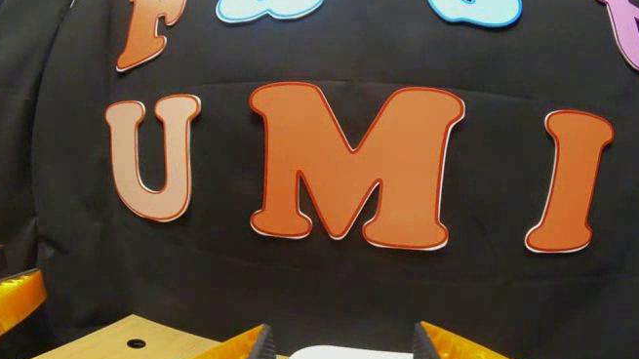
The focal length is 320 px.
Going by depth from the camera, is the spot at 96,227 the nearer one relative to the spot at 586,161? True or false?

false

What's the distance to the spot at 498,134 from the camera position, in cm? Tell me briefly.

47.7 centimetres.

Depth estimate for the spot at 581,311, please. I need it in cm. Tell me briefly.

Depth: 44.5 centimetres.

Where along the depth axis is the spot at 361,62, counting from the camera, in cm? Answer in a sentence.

I'd say 52.0 centimetres.

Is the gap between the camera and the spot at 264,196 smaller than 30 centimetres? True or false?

false

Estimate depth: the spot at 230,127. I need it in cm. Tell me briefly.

57.7 centimetres, roughly.

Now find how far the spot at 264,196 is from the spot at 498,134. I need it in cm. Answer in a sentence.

It comes to 43.8 centimetres.

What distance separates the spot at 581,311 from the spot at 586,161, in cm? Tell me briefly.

Estimated: 38.2 centimetres.

